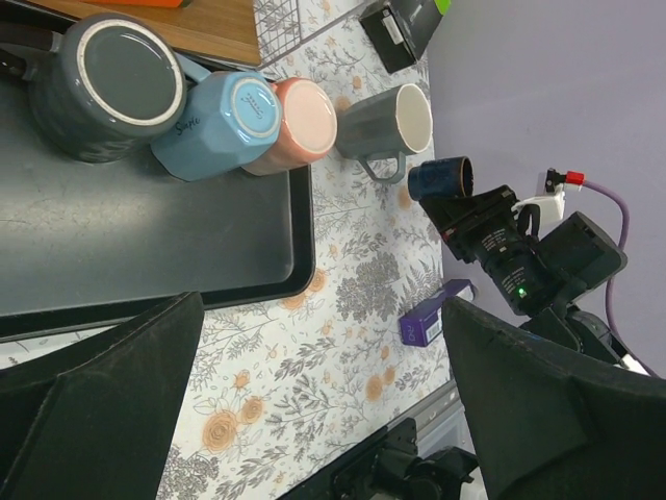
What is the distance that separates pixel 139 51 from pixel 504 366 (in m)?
0.30

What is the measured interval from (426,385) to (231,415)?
400 millimetres

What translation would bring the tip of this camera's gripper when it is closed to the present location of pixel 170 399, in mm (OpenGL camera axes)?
(-44, -25, 30)

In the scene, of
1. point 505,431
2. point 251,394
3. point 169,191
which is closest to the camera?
point 505,431

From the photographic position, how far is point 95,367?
82mm

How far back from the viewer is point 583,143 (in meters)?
0.62

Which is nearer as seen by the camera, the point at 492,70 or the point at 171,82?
the point at 171,82

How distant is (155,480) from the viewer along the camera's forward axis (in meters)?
0.11

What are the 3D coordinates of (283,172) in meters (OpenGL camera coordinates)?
(-0.049, 0.097, -0.487)

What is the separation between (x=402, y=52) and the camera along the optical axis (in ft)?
1.99

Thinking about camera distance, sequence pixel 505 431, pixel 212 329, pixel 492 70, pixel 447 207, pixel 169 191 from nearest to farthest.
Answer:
pixel 505 431
pixel 169 191
pixel 212 329
pixel 447 207
pixel 492 70

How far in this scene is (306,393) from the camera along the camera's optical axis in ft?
1.67

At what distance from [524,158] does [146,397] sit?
0.72m

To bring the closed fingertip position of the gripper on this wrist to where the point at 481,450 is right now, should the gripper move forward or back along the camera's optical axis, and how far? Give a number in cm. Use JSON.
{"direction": "back", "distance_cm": 3.7}

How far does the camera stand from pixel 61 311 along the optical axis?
31.7 centimetres

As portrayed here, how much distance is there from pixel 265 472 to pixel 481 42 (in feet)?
2.44

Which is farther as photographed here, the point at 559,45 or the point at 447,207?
the point at 559,45

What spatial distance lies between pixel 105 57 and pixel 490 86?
633mm

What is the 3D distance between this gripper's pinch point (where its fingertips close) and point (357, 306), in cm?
43.9

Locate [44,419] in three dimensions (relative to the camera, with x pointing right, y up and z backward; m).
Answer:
(-0.046, -0.027, -0.067)

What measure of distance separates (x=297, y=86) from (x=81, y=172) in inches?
7.97

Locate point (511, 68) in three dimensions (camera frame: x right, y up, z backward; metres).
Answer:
(0.312, 0.310, -0.676)

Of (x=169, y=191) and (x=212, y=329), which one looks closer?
(x=169, y=191)

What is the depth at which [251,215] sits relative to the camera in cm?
45.2

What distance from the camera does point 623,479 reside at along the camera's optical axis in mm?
63

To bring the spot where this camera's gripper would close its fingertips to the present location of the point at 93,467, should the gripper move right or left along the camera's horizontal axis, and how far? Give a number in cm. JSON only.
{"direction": "left", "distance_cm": 4.5}

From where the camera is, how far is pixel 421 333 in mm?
632
